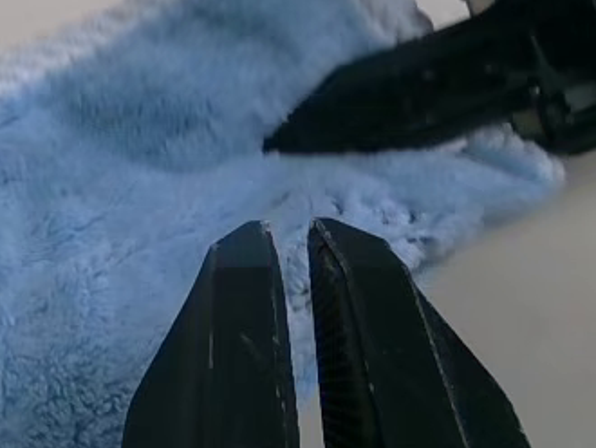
Q: Find the depth of pixel [300, 167]. Measure in cm. Format: JSON
A: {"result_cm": 18.2}
Q: Tell me how far it is between pixel [344, 194] and pixel [111, 257]. Measure in cm. Format: JSON
A: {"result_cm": 5.6}
Q: camera to pixel [484, 103] distance pls
Measure in cm. Format: JSON
A: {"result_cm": 18.3}
Q: I'm trying to tell which is farther from the camera, pixel [396, 264] or pixel [466, 165]. Format: JSON
A: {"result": "pixel [466, 165]"}
Q: Depth reading at pixel [344, 194]? Measure in cm. Format: JSON
A: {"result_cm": 16.9}
Q: Determine whether pixel [130, 154] is positioned farther from the camera than pixel [111, 257]. Format: JSON
A: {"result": true}
